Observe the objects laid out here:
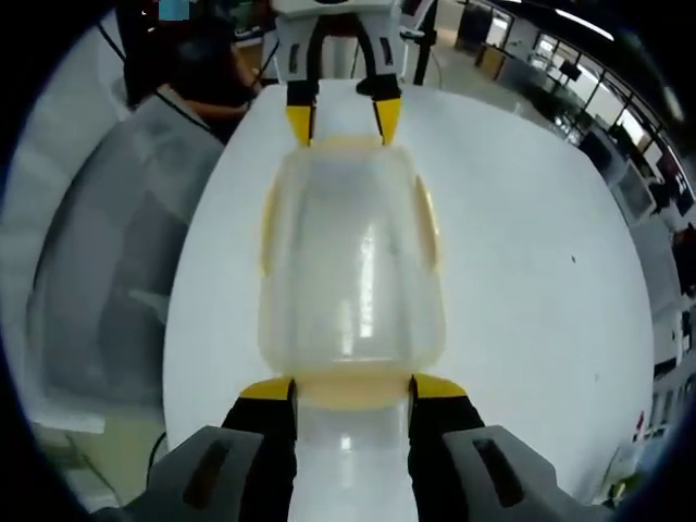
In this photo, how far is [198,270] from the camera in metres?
0.228

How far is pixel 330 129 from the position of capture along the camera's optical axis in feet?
1.089

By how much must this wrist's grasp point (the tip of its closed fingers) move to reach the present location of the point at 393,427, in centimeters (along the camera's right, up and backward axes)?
(2.7, -9.4, -4.6)

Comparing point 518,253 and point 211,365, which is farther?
point 518,253

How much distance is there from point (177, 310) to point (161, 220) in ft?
0.440

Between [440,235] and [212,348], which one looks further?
[440,235]

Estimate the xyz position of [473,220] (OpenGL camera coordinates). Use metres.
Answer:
(0.160, 0.062, -0.268)

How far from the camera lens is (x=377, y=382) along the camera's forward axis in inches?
4.45

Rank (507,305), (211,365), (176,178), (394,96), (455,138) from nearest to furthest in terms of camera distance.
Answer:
(394,96) → (211,365) → (507,305) → (176,178) → (455,138)

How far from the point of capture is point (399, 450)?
16.3 cm

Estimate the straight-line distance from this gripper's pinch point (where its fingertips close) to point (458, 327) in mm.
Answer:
130

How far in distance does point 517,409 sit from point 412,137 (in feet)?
1.380

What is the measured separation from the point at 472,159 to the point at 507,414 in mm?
381

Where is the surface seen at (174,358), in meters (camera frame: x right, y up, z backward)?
(-0.199, -0.102, -0.186)

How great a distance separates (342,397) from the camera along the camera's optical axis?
4.43 inches

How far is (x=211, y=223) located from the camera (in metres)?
0.254

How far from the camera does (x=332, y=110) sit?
0.363m

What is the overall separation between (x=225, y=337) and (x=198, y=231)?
0.482ft

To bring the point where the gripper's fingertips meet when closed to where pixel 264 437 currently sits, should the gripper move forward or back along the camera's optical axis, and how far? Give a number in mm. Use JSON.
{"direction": "back", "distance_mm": 72}

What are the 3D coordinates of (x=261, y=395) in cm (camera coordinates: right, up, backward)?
(-3.9, -5.5, -8.2)

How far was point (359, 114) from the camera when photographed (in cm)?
35.8

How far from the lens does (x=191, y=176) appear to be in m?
0.274

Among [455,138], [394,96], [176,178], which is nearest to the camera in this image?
[394,96]

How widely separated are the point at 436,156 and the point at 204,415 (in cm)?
46.2

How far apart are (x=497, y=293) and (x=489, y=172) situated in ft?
0.713

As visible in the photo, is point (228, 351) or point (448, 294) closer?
point (228, 351)

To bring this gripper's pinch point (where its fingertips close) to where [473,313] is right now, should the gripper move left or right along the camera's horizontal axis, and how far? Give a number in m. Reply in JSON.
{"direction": "right", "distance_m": 0.119}
